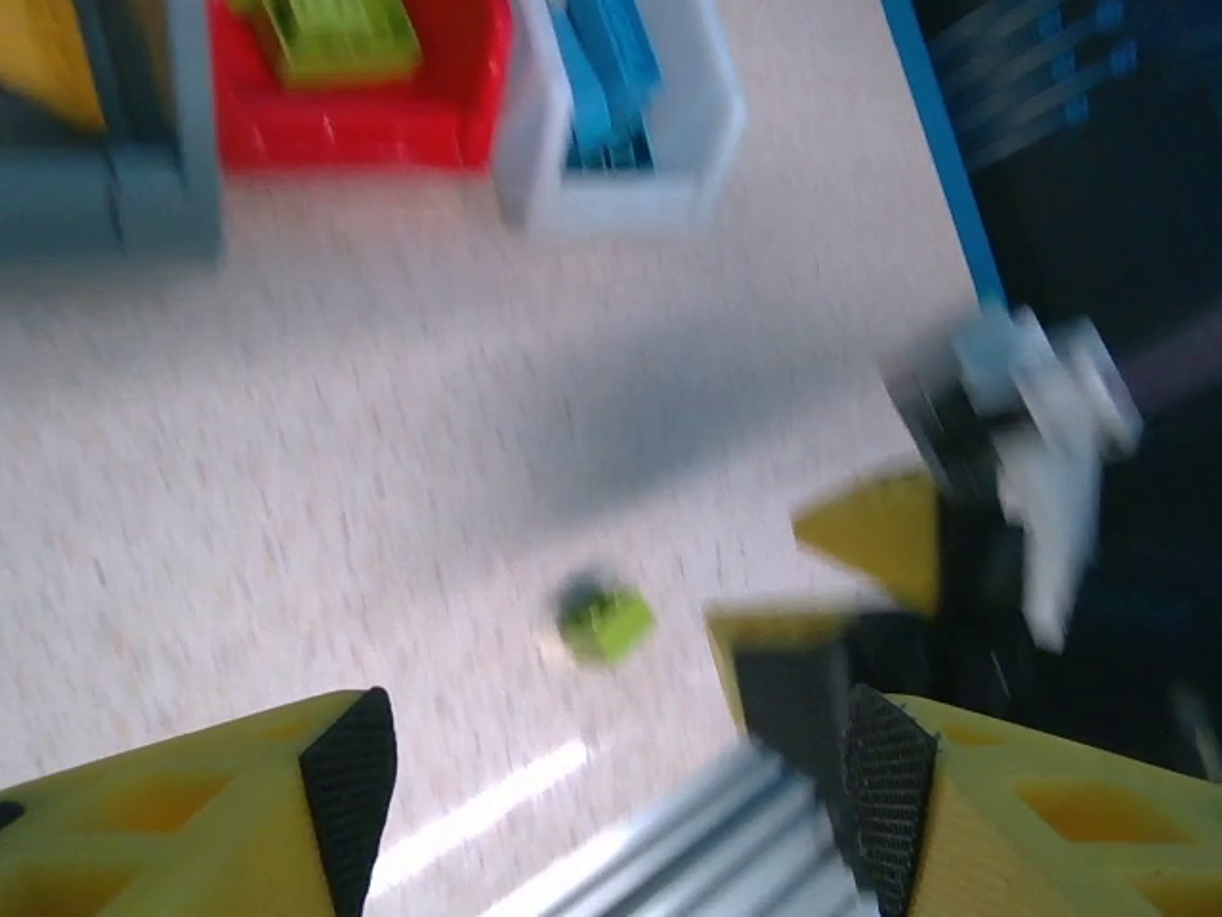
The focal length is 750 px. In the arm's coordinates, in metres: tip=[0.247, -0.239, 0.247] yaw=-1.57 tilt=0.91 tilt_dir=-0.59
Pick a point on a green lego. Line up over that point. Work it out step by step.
Green lego: at (319, 42)
Going straight down, the gripper lands at: (263, 670)
Offset right in the image ~ -0.012 m, ignoring height (the point only appears right of the landing spot because of the viewpoint)
Offset up in the image ~ 0.257 m
Image right, in the arm's axes = (cos(yaw), sin(yaw)) = (cos(-1.57), sin(-1.57)) = (0.001, -1.000)
Image up, in the arm's axes = (-sin(yaw), cos(yaw)) = (1.000, 0.001)
Move = offset right * image right + offset up * image up = -0.012 * (0.001, -1.000) + 0.257 * (1.000, 0.001) = (0.257, 0.012) m
Target = tip + move = (0.247, -0.239) + (0.257, 0.012) = (0.504, -0.227) m
Distance to move = sqrt(0.257**2 + 0.012**2) = 0.257 m
Lined up before the move (within 0.02 m)? 0.257 >= 0.02, so no
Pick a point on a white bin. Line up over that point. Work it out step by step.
White bin: at (697, 113)
Going straight down, the gripper lands at: (263, 670)
Offset right in the image ~ 0.171 m
Offset up in the image ~ 0.284 m
Image right, in the arm's axes = (cos(yaw), sin(yaw)) = (cos(-1.57), sin(-1.57)) = (0.001, -1.000)
Image up, in the arm's axes = (-sin(yaw), cos(yaw)) = (1.000, 0.001)
Move = offset right * image right + offset up * image up = 0.171 * (0.001, -1.000) + 0.284 * (1.000, 0.001) = (0.284, -0.171) m
Target = tip + move = (0.247, -0.239) + (0.284, -0.171) = (0.531, -0.410) m
Distance to move = sqrt(0.284**2 + (-0.171)**2) = 0.332 m
Lined up before the move (within 0.02 m)? 0.332 >= 0.02, so no
